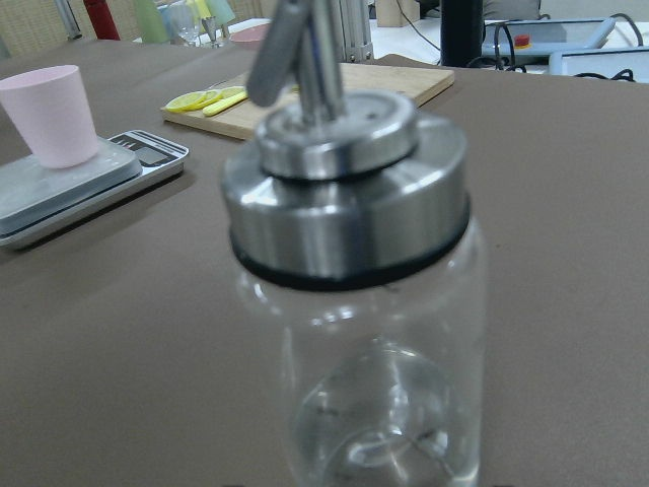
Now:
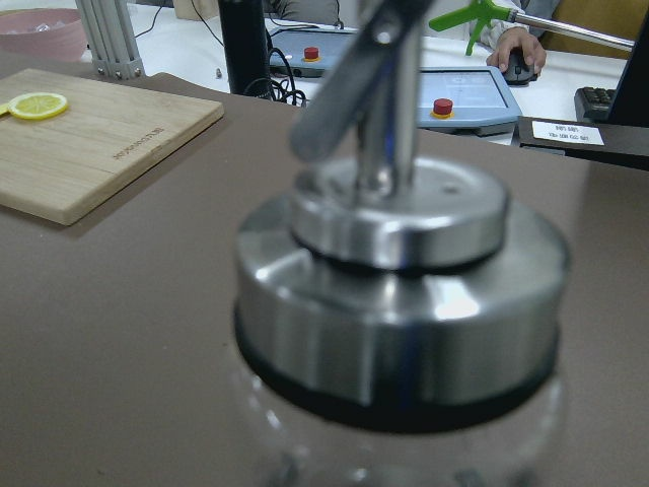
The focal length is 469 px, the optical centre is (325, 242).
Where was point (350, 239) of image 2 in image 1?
moved
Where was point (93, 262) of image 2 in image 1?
hidden
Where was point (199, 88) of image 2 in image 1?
[426, 64]
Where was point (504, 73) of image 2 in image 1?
out of view
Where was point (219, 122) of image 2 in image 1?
[451, 88]
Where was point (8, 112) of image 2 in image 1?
hidden
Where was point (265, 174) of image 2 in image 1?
[506, 124]
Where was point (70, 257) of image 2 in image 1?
hidden
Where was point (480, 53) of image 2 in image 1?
out of view
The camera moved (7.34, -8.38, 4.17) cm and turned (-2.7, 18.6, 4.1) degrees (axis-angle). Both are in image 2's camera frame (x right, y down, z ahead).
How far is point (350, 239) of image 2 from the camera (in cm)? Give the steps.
In image 1: it moved, so can't triangulate
Depth ≈ 17.0 cm
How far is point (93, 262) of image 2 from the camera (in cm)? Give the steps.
In image 1: hidden, so can't triangulate
Depth ≈ 36.6 cm
